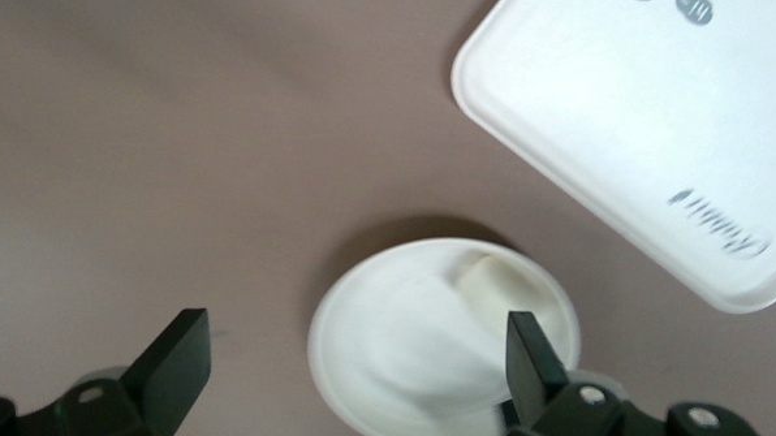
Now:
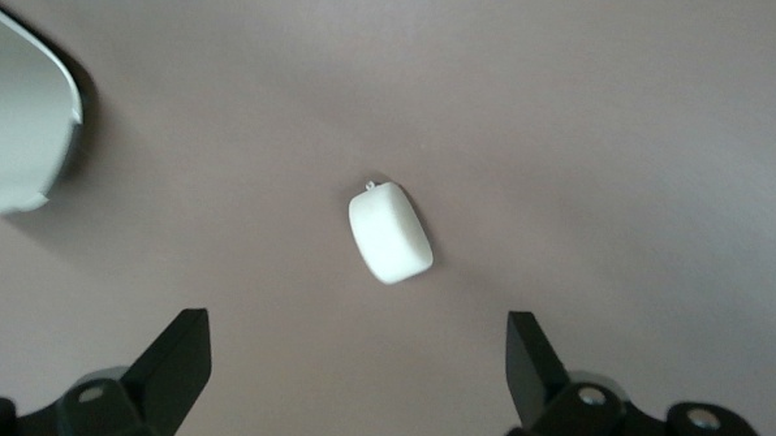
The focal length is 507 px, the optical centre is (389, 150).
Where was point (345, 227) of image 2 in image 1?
out of view
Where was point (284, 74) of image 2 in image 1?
out of view
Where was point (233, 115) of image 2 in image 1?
out of view
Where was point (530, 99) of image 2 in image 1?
out of view
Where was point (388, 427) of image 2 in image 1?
[62, 0]
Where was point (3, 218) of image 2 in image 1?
out of view
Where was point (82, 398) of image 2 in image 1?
on the gripper
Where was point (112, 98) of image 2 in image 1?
out of view
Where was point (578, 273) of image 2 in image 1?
out of view
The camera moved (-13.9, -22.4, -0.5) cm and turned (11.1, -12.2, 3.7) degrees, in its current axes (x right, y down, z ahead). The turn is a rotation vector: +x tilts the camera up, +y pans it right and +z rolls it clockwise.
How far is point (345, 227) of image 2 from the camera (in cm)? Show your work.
Match in image 1: out of view, so can't triangulate
Depth ≈ 35.8 cm
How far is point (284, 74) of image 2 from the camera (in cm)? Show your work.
Match in image 1: out of view, so can't triangulate
Depth ≈ 35.0 cm
